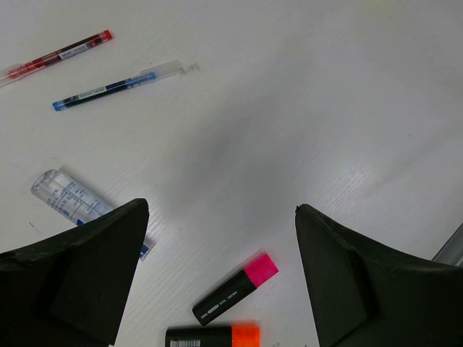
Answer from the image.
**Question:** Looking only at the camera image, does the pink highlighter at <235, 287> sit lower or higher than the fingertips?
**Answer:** lower

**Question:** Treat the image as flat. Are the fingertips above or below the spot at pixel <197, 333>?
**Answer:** above

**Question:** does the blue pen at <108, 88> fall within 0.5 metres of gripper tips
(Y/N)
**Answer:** Y

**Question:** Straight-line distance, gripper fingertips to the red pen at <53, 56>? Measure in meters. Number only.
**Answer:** 0.277

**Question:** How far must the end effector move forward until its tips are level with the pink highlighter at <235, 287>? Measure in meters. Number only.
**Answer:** 0.022

